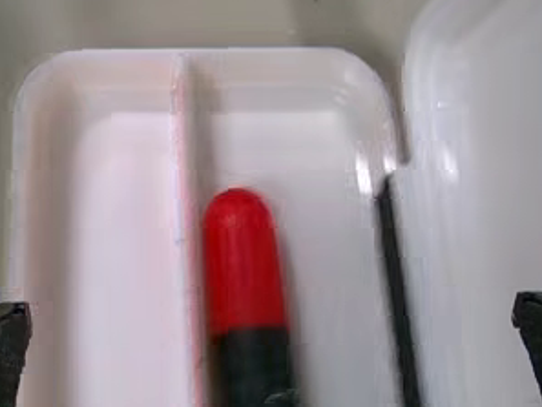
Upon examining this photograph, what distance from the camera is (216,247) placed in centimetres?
17.3

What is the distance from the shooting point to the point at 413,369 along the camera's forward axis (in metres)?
0.181

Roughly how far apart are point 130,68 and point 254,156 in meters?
0.042

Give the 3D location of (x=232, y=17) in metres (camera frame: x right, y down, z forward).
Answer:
(-0.012, -0.054, 0.217)

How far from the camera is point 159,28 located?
212 mm

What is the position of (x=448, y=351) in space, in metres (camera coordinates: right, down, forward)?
(0.042, 0.036, 0.174)

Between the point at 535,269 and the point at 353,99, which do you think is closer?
the point at 535,269

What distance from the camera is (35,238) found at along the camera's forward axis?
18.4 centimetres

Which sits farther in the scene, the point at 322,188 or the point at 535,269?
the point at 322,188

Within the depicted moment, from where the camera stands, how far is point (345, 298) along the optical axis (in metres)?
0.187

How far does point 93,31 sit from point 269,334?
10.3 centimetres

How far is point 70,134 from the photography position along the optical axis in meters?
0.193

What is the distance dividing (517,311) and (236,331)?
0.074 meters

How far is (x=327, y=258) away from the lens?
7.47 inches

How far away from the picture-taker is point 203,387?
0.562ft

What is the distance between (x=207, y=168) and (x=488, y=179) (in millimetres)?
71

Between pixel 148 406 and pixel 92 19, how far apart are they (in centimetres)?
11.1

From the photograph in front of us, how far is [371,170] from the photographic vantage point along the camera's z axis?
0.651ft

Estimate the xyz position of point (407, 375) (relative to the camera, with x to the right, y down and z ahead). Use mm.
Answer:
(34, 43, 181)

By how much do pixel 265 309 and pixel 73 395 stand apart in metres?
0.052
